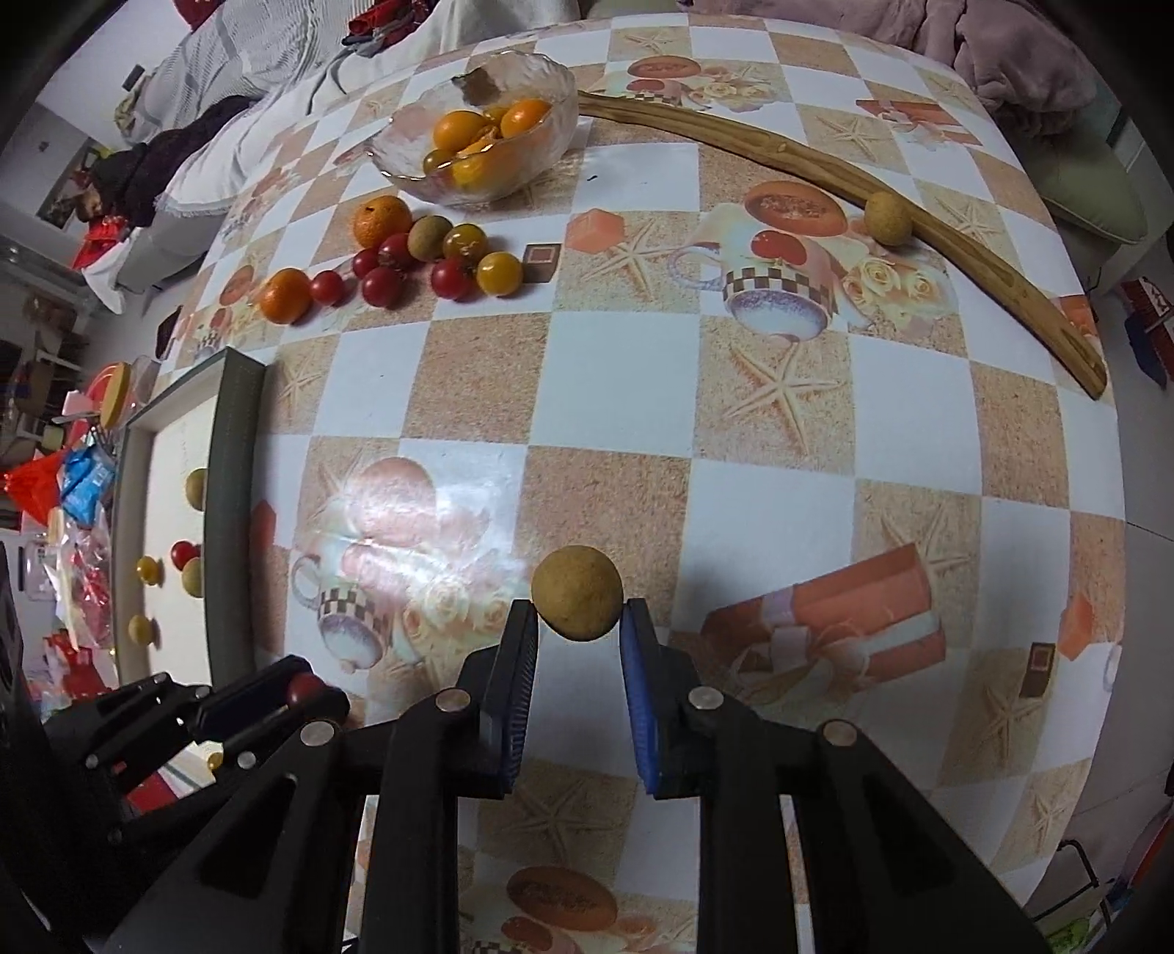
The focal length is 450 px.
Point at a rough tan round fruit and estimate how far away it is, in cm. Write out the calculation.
Pixel: (577, 588)
Edges: (544, 558), (613, 626)
Apparent span = √((613 - 544)² + (626 - 558)²) = 97 px
True span ≈ 2.5 cm
Distance from the camera = focal length × true span / apparent span = 450 × 2.5 / 97 = 11.6 cm
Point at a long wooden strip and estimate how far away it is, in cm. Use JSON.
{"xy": [772, 150], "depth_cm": 16.7}
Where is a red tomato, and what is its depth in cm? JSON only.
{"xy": [381, 286], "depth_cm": 20.2}
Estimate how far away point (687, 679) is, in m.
0.09
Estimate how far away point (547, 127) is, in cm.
16.3
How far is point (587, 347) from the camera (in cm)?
18.3
